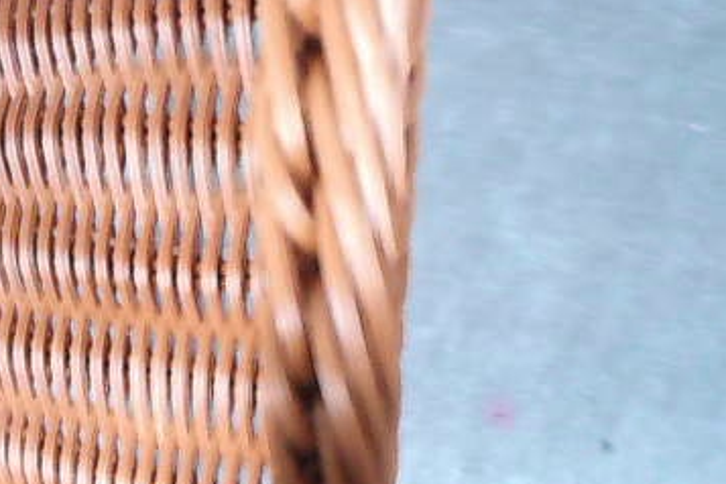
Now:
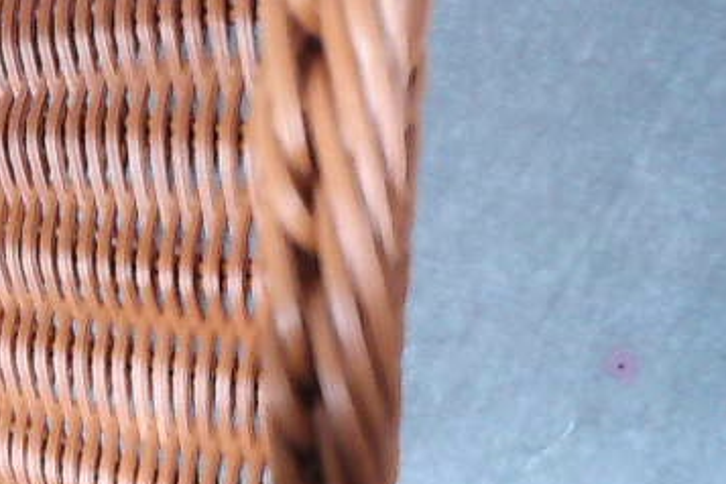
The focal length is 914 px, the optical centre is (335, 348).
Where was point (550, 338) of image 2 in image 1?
[432, 391]
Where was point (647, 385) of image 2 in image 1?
[526, 431]
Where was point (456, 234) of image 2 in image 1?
hidden
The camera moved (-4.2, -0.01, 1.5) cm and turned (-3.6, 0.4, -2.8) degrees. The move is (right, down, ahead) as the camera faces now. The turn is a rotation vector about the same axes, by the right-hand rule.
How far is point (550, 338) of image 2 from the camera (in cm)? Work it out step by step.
Same point in image 1: (432, 391)
Lens distortion: small
Corrected for the turn = (432, 391) rotated by (3.6, -0.4, 2.8) degrees = (425, 338)
Parallax in x = 425 - 550 = -125 px
Pixels from centre = 425 - 335 = 90 px
Depth = (focal length * move right - pixels from centre * move ahead) / parallax = (914 * (-4.2) - 90 * 1.5) / (-125) = (-3838.8 - 135) / (-125) = -3973.8 / (-125) = 31.8 cm
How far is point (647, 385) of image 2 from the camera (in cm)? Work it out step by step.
Same point in image 1: (526, 431)
Lens distortion: small
Corrected for the turn = (526, 431) rotated by (3.6, -0.4, 2.8) degrees = (516, 382)
Parallax in x = 516 - 647 = -131 px
Pixels from centre = 516 - 335 = 181 px
Depth = (focal length * move right - pixels from centre * move ahead) / parallax = (914 * (-4.2) - 181 * 1.5) / (-131) = (-3838.8 - 271.5) / (-131) = -4110.3 / (-131) = 31.4 cm
